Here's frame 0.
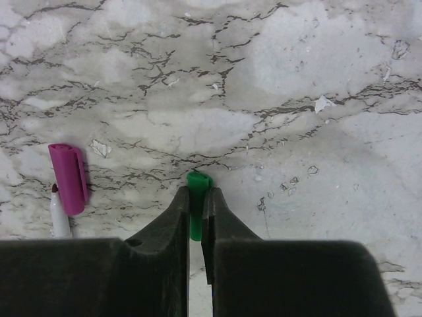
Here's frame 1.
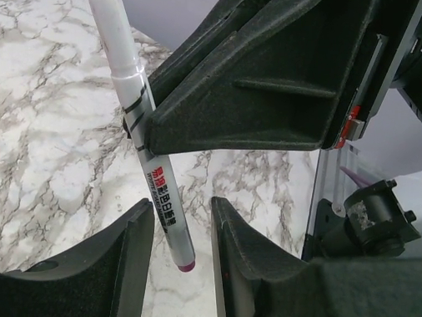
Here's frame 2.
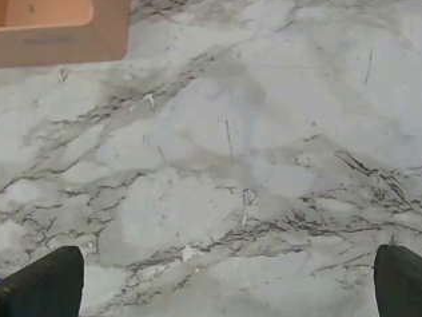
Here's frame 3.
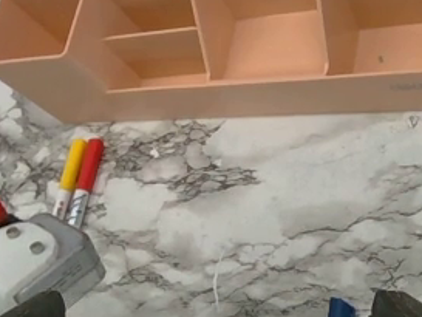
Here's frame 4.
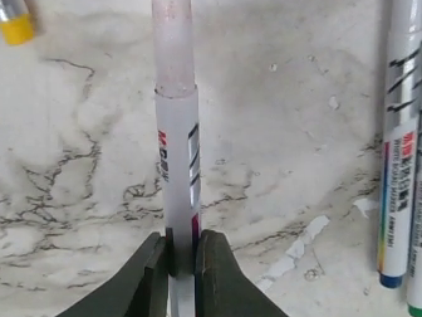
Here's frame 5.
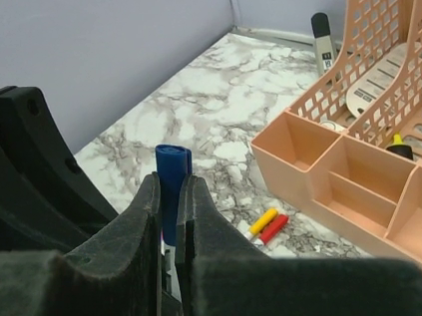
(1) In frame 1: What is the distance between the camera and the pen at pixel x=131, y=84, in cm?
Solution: 9.2
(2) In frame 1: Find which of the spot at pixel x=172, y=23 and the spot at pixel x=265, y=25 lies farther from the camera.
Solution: spot at pixel x=172, y=23
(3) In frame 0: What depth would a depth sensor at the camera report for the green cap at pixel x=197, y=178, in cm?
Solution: 14.3
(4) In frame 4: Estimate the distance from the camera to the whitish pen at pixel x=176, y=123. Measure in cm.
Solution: 11.2
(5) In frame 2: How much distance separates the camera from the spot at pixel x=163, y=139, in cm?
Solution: 29.5
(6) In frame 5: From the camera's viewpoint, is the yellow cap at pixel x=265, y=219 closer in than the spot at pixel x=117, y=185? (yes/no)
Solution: yes
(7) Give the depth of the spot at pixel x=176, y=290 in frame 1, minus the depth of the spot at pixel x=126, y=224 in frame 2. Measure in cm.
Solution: 9.1
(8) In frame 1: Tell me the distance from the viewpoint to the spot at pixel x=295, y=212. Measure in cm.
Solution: 54.6
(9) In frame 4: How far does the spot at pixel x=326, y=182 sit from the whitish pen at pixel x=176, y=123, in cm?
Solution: 8.4
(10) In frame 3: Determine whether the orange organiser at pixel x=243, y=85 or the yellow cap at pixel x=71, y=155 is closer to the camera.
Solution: orange organiser
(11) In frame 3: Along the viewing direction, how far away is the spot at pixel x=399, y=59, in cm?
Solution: 38.4
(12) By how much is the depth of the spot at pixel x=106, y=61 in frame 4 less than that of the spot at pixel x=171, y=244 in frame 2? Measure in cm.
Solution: 12.1
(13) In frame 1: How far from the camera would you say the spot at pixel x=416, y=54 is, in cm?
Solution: 17.5
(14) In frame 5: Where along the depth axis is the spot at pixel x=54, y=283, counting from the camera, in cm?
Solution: 3.3
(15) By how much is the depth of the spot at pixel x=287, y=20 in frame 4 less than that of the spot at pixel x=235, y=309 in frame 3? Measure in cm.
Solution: 21.5
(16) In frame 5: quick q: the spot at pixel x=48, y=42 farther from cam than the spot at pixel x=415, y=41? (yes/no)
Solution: yes
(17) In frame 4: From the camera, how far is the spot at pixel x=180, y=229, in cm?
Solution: 13.1
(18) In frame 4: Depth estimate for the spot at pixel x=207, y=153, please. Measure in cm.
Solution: 17.3
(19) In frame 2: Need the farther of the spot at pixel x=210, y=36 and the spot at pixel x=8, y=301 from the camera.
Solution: spot at pixel x=210, y=36
